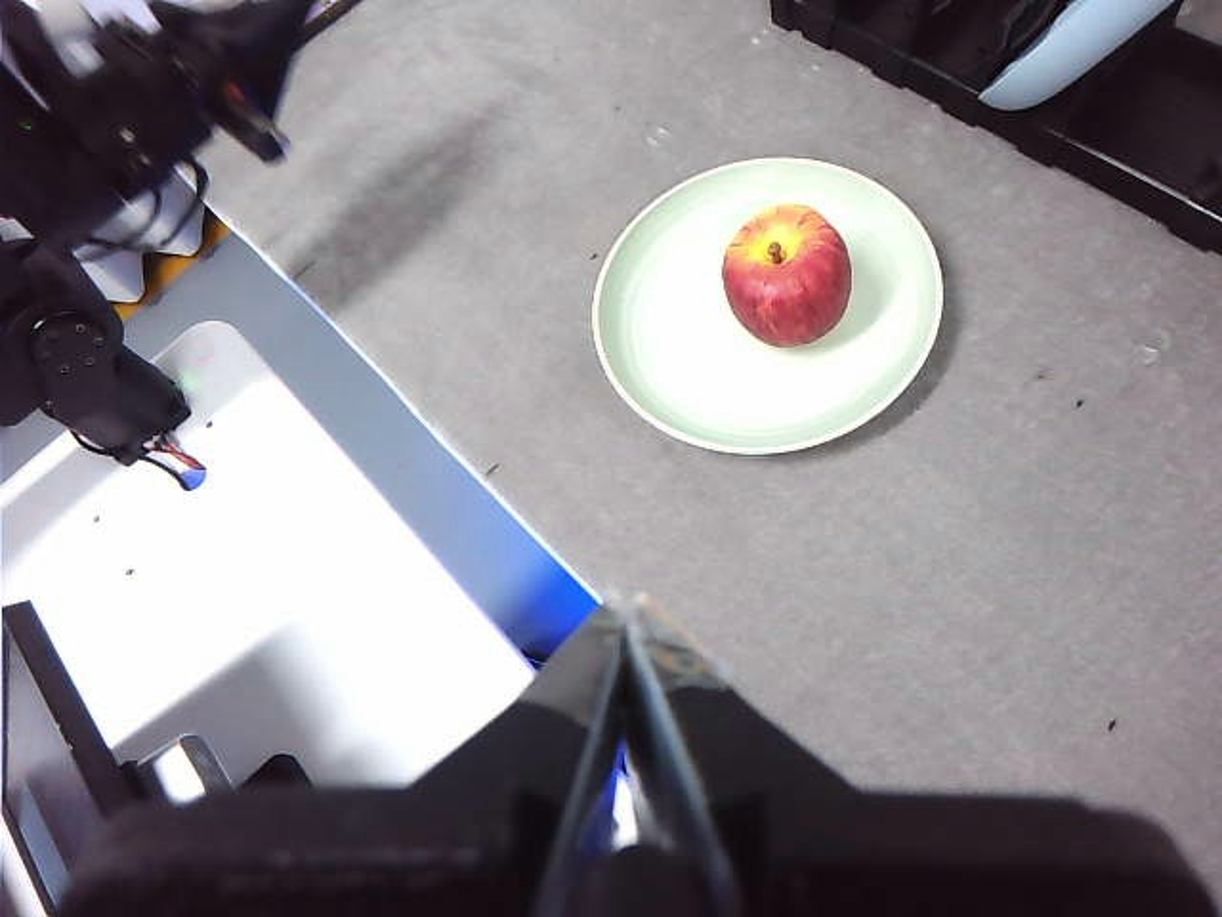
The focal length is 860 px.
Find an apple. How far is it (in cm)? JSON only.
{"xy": [787, 272], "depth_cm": 44.9}
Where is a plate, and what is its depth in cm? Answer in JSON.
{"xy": [715, 386], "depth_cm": 50.9}
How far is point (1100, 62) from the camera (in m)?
0.45
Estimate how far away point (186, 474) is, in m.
0.55
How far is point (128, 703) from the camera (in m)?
0.50
